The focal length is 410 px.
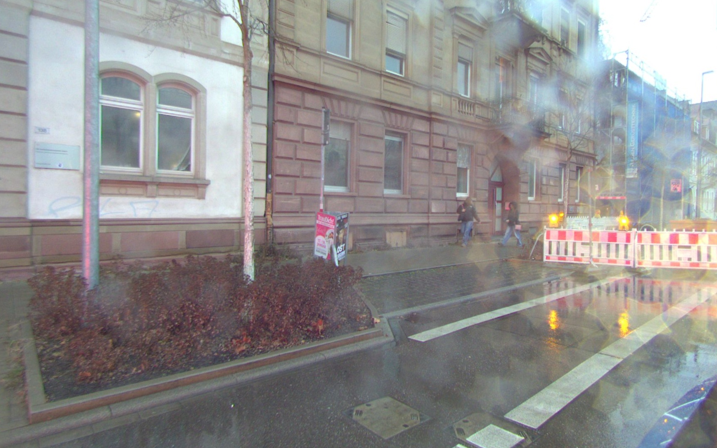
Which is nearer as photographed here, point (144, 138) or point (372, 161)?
point (144, 138)

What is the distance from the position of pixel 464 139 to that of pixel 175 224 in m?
10.6

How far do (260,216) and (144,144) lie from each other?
291 cm

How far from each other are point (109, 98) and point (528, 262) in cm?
1087

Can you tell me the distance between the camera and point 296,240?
10415 millimetres

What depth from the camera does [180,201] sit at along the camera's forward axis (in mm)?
8652

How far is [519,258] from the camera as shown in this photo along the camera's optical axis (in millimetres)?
11901

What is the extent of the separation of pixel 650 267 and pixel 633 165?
14423 millimetres

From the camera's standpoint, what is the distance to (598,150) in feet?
77.6

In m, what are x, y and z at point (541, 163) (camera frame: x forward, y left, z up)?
(19.26, -8.50, 2.73)

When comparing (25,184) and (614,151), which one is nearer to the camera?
(25,184)

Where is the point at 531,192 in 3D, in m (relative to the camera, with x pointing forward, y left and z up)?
(19.68, -8.17, 1.43)

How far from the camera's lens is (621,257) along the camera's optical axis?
36.4 ft

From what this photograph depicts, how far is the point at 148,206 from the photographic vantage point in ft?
27.0

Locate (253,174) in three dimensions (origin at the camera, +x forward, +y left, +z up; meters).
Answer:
(9.63, 2.49, 1.13)

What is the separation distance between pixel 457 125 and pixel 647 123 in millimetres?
16716

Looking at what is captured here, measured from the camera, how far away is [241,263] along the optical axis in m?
9.05

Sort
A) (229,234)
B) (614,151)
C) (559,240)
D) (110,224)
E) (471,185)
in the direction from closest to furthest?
(110,224) → (229,234) → (559,240) → (471,185) → (614,151)

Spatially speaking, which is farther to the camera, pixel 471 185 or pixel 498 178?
pixel 498 178

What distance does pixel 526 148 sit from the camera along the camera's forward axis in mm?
18043

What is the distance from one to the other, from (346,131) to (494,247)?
635 cm

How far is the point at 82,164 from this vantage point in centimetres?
746

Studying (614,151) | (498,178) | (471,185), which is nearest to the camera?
(471,185)
